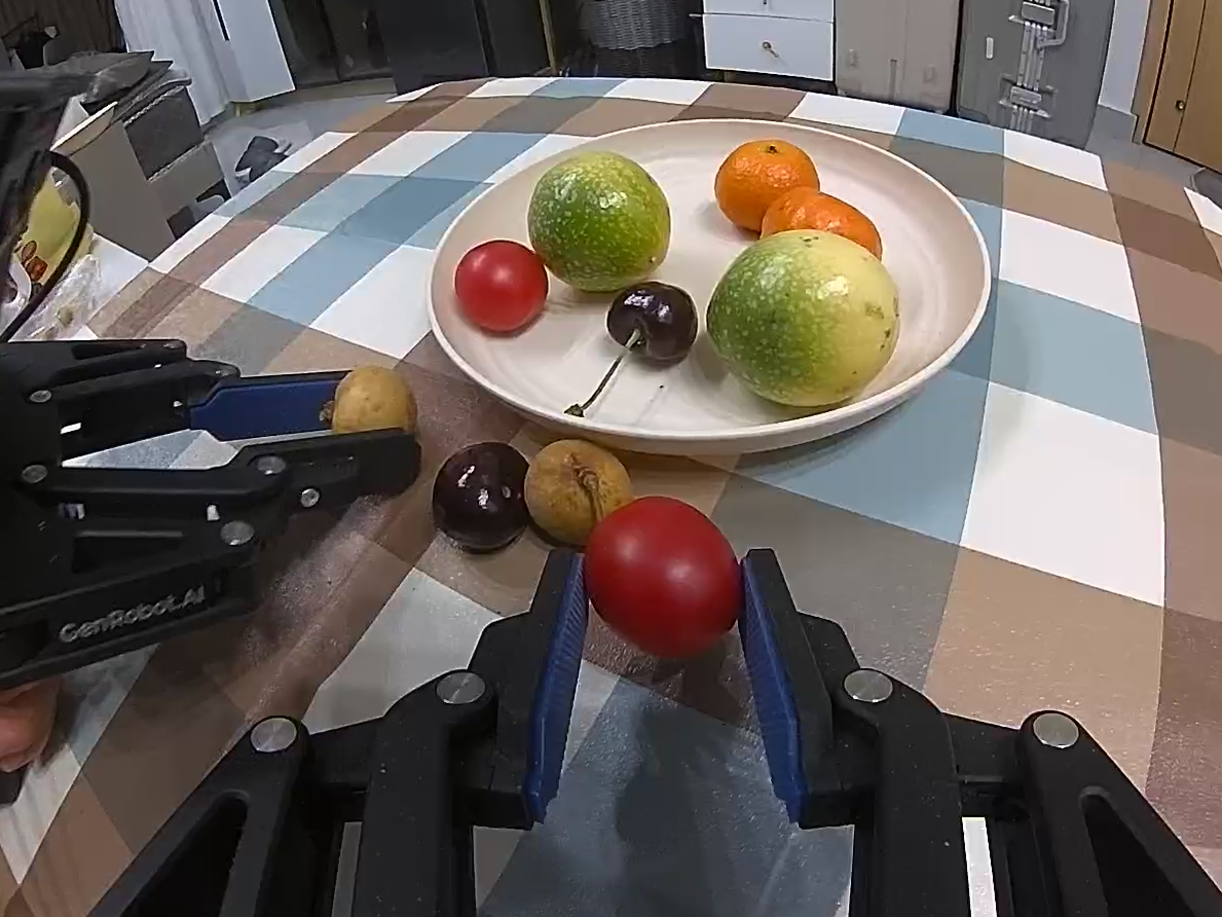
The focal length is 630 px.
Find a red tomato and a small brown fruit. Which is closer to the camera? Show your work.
Red tomato: pixel (661, 574), depth ≈ 11.0 cm
Small brown fruit: pixel (576, 481), depth ≈ 14.6 cm
Comparison: 11.0 < 14.6
Answer: red tomato
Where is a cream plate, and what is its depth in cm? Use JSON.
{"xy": [541, 369], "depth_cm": 20.2}
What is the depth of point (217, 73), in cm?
238.2
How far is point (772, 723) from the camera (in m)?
0.083
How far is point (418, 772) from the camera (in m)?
0.062
